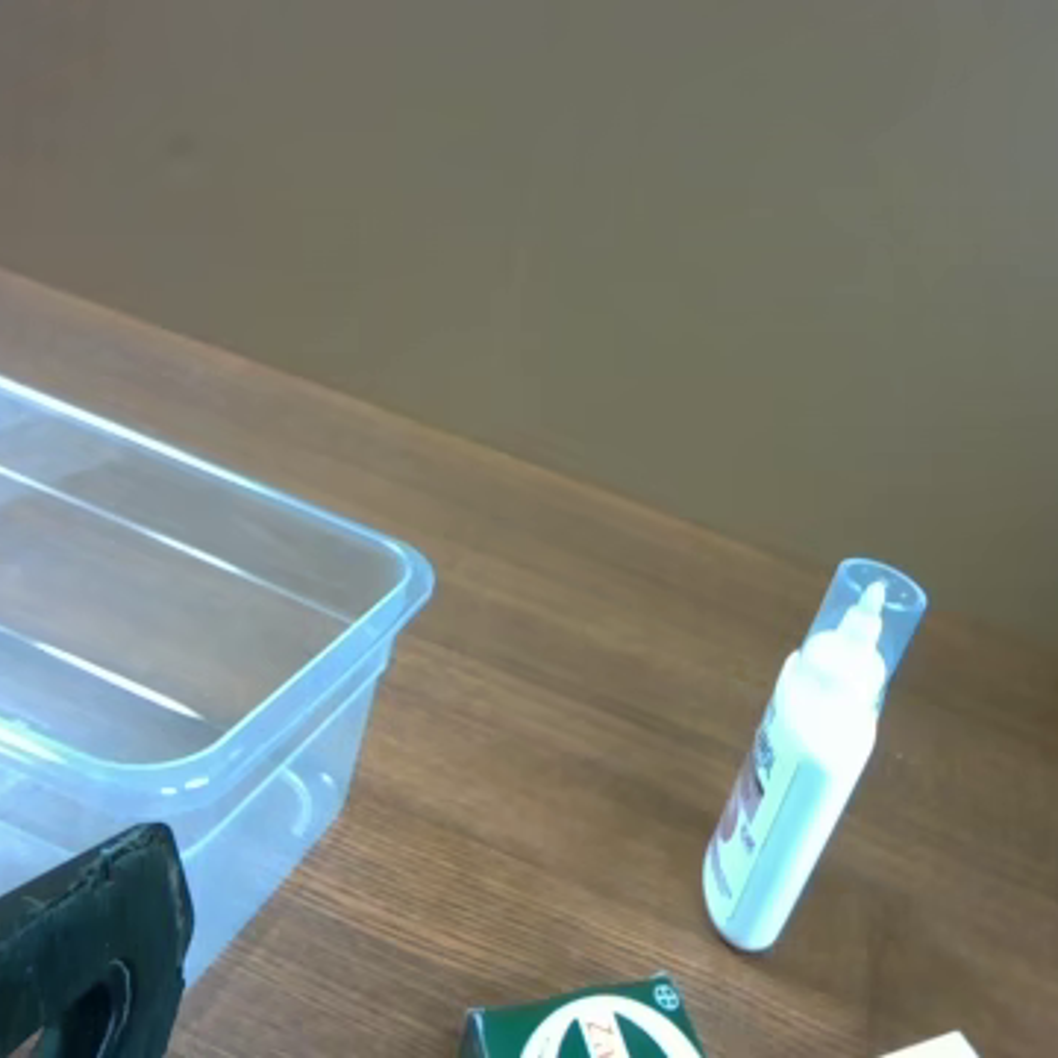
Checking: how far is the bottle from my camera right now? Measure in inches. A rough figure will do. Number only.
12
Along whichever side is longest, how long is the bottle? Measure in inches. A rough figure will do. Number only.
6
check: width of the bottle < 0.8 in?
nope
